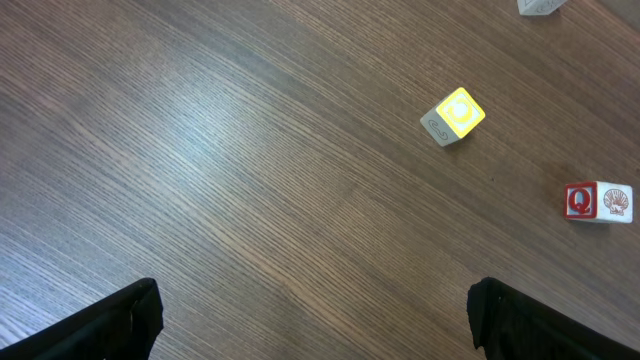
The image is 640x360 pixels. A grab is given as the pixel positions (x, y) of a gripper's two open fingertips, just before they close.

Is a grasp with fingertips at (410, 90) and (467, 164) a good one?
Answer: Yes

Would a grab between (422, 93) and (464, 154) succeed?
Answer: Yes

